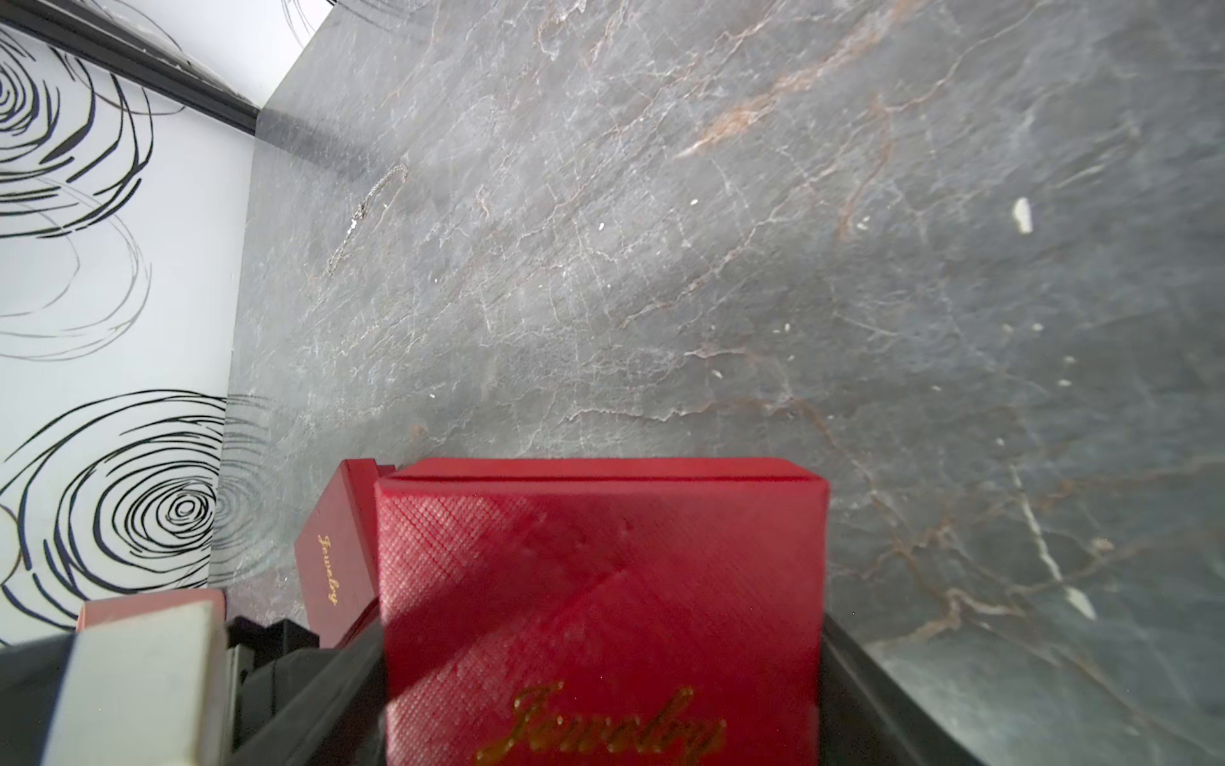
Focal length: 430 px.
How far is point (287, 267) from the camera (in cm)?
46.9
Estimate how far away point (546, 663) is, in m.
0.08
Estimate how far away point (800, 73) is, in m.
0.15
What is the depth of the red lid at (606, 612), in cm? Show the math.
Physical span ≈ 7.9 cm
Endpoints: (381, 612), (823, 612)
Span in pixels = 823 - 381 = 442 px
Distance = focal length * physical span / span in pixels = 430 * 7.9 / 442 = 7.7 cm
